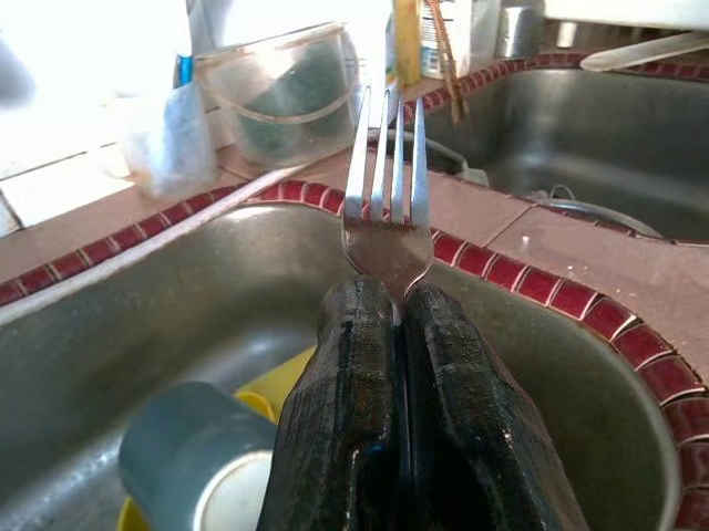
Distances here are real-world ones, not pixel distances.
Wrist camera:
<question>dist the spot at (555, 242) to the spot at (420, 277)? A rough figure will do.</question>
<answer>189 mm</answer>
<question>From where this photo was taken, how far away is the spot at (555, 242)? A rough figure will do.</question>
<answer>269 mm</answer>
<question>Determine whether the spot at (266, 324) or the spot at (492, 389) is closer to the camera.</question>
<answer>The spot at (492, 389)</answer>
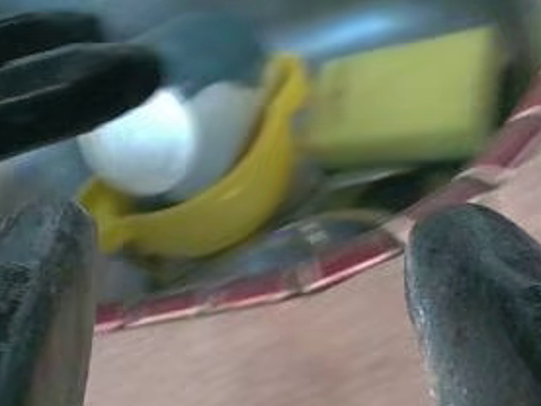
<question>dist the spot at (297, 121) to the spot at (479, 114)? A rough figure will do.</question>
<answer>88 mm</answer>
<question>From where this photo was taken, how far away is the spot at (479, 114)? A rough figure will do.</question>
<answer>381 mm</answer>
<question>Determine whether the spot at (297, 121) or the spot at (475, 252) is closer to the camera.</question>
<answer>The spot at (475, 252)</answer>
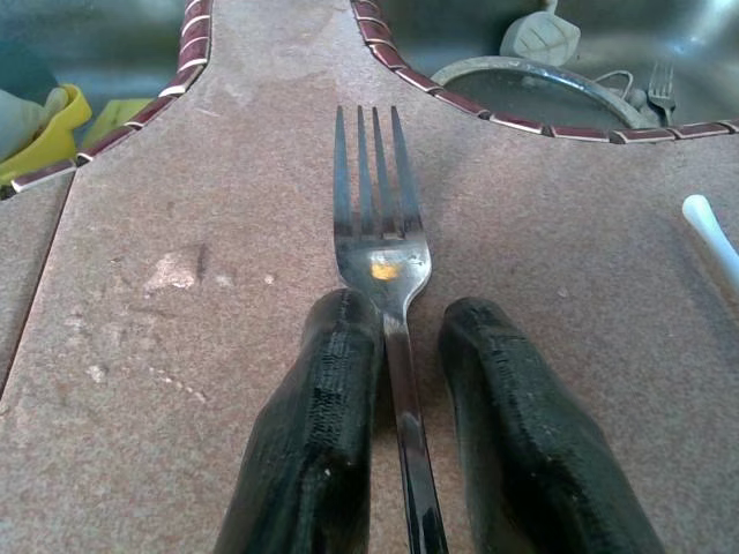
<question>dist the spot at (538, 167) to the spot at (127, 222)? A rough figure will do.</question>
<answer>119 mm</answer>
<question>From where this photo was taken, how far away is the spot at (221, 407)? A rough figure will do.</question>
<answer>96 mm</answer>
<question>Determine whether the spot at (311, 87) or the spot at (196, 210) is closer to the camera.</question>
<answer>The spot at (196, 210)</answer>
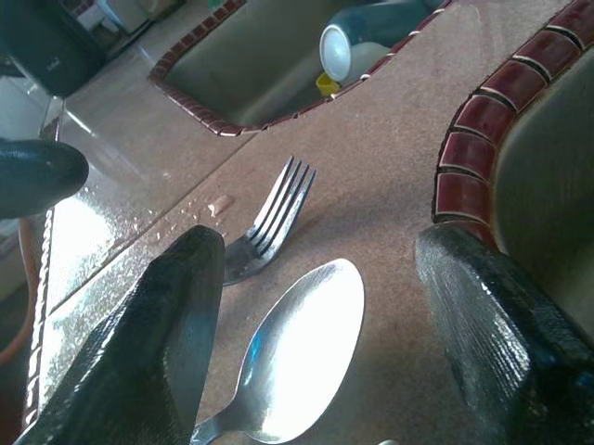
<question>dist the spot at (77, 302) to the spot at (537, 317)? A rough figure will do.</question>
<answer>213 mm</answer>
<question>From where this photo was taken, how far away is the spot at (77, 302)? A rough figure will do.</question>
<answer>201 mm</answer>
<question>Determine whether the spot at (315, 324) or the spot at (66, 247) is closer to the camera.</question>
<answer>The spot at (315, 324)</answer>
